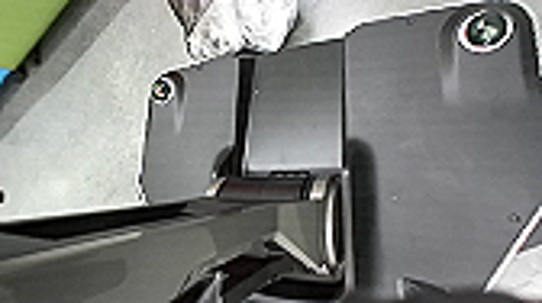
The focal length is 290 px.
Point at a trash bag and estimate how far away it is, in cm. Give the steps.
Position in the image: (227, 24)
Edges: (185, 30), (288, 30)
Size in pixels = 288 - 185 = 103 px
Actual size ≈ 24.6 cm
Distance from the camera = focal length * actual size / size in pixels = 290 * 24.6 / 103 = 69.3 cm
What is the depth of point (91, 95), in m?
1.160
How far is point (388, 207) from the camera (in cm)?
37.7
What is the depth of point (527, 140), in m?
0.333
